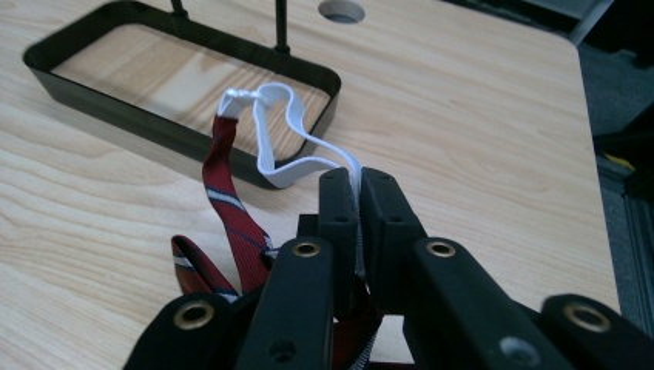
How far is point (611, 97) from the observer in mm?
1443

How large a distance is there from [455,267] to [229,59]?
256 millimetres

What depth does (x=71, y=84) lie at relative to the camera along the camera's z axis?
20.8cm

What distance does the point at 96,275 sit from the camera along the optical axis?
6.84 inches

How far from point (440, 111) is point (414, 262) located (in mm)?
232

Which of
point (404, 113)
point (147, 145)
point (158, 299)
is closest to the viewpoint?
point (158, 299)

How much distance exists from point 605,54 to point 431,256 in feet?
7.14

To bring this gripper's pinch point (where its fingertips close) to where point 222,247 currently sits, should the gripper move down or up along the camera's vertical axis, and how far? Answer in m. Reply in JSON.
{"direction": "down", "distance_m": 0.029}

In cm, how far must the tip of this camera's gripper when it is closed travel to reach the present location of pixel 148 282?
12.7

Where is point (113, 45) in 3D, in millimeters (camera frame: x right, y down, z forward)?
(-168, -110, 262)

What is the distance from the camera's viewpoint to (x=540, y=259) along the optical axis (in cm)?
20.9

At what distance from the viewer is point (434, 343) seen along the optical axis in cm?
6.3

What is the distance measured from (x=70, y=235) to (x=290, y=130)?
0.14 m

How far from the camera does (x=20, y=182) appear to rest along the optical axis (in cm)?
19.8

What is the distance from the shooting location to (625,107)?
4.651 feet

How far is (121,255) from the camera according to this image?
0.18 m

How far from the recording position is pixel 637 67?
5.286 ft

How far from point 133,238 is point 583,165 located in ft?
1.05

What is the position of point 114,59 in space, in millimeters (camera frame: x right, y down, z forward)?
(-161, -96, 254)

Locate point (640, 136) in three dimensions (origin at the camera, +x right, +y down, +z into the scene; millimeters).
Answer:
(956, -147, 1013)

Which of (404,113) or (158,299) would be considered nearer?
(158,299)

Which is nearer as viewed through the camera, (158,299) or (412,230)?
(412,230)

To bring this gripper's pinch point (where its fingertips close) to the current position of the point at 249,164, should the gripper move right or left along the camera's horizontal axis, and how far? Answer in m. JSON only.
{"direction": "left", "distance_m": 0.054}

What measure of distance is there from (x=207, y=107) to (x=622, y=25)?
2123 millimetres

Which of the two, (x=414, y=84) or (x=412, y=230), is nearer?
(x=412, y=230)

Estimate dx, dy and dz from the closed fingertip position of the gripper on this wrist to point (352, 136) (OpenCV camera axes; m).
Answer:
(0.011, -0.042, 0.138)

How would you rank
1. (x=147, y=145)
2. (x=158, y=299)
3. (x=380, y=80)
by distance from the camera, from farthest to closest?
(x=380, y=80)
(x=147, y=145)
(x=158, y=299)
